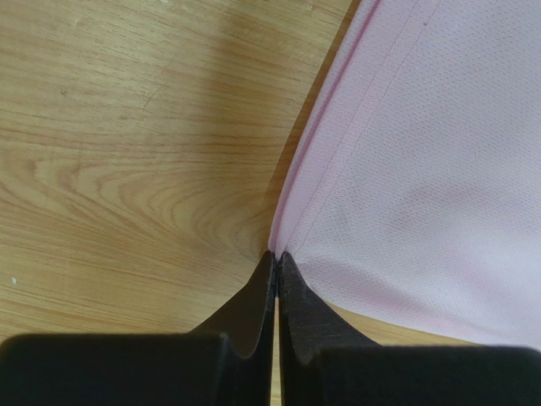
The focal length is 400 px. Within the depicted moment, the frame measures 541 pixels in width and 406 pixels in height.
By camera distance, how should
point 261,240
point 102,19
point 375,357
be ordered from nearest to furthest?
point 375,357 < point 102,19 < point 261,240

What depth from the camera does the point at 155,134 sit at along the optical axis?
12.5 cm

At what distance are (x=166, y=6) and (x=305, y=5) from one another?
38 mm

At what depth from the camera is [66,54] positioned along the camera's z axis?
0.11 metres

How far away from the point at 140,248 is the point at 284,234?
5.2 centimetres

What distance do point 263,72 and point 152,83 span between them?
33 mm

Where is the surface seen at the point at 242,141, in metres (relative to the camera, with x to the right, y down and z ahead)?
(-0.009, -0.020, 0.129)

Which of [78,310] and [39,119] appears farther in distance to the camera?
[78,310]

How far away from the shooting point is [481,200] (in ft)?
0.49

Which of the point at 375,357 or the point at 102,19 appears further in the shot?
the point at 102,19

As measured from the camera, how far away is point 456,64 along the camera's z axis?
4.85 inches

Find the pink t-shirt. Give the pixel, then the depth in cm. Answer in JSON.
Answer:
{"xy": [490, 152], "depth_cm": 14.0}

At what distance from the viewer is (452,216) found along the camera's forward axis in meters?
0.15

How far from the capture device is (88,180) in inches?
5.16

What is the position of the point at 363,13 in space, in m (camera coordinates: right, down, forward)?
(0.026, -0.054, 0.113)

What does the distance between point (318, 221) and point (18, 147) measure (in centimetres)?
10.0

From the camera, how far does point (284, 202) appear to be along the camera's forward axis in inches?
5.56

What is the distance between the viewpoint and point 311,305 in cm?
9.4
